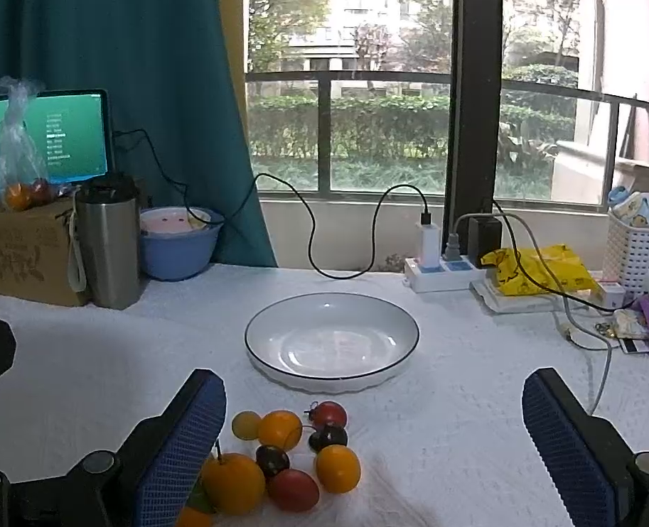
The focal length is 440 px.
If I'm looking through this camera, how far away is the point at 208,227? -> Around 61.4 centimeters.
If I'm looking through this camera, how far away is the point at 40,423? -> Around 32.2 centimeters.
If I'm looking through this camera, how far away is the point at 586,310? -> Around 49.3 centimeters.
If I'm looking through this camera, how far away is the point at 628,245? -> Around 46.9 centimeters.
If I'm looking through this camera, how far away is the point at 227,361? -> Around 44.1 centimeters.
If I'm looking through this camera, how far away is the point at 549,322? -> Around 48.4 centimeters.
